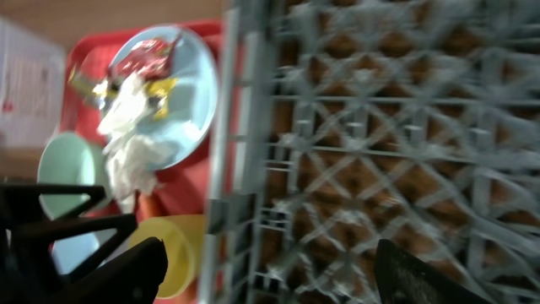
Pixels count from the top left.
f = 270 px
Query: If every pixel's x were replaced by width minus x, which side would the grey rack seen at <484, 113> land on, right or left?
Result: left
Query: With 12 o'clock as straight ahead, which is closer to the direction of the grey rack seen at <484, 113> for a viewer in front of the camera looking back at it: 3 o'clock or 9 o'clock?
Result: 9 o'clock
